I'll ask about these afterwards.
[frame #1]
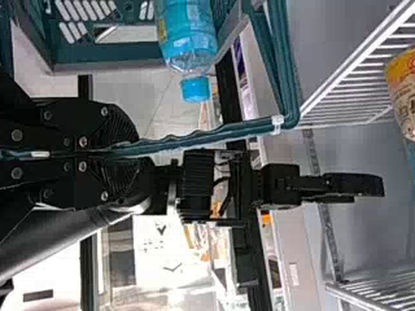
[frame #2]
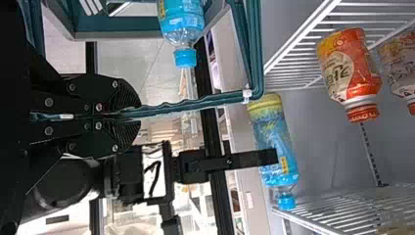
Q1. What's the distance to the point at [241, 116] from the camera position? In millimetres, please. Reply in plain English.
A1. The depth of the point at [241, 116] is 616 millimeters.

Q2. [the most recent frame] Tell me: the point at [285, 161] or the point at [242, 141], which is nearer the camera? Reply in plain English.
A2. Depth-wise, of the point at [285, 161] and the point at [242, 141], the nearer is the point at [285, 161].

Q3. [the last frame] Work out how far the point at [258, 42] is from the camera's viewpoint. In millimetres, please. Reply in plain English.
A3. The distance between the lens and the point at [258, 42] is 211 millimeters.

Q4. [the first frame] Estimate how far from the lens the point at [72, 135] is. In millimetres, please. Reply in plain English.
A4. In camera coordinates, the point at [72, 135] has a depth of 145 millimeters.

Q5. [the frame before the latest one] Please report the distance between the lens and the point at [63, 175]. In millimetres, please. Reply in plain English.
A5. The camera depth at the point at [63, 175] is 139 millimeters.

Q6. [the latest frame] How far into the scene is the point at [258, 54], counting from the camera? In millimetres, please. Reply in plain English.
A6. The estimated depth of the point at [258, 54] from the camera is 211 millimeters.

